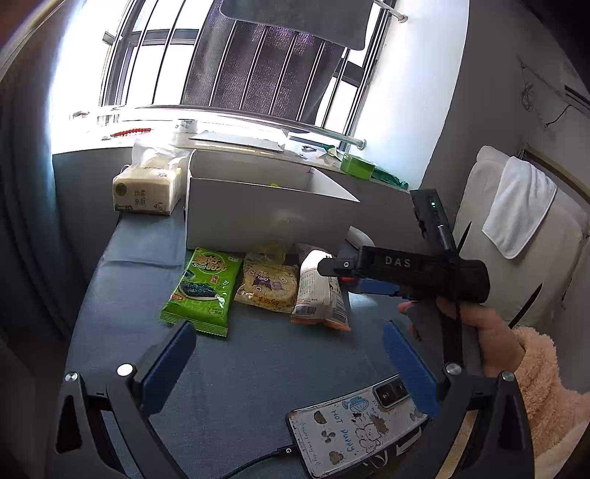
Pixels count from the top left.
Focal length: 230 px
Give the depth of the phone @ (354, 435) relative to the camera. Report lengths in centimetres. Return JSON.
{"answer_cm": 15.9}
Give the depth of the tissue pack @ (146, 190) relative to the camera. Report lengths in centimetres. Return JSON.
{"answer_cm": 35.3}
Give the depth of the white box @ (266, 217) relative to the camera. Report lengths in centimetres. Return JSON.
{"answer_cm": 34.2}
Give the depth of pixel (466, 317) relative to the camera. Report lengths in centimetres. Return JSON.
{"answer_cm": 13.4}
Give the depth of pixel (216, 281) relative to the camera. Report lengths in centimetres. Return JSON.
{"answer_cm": 28.0}
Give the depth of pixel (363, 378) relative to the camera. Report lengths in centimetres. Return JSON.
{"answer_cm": 22.8}
